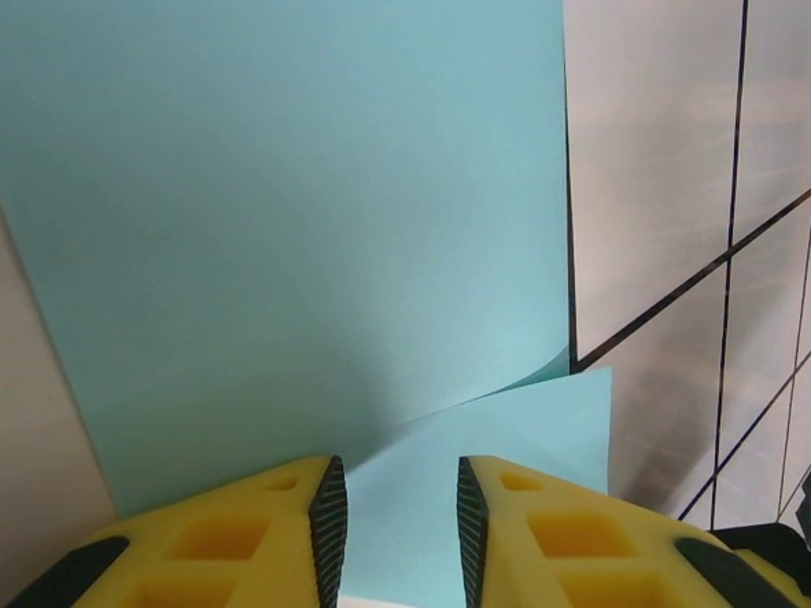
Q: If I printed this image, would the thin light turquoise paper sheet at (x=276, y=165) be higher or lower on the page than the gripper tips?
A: higher
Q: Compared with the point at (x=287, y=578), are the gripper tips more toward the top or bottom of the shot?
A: top
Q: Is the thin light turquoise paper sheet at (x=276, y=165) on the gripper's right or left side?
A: left
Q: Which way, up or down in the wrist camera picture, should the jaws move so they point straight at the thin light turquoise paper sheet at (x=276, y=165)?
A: up
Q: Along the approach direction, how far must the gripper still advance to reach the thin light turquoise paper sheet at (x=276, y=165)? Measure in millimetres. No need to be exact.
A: 8
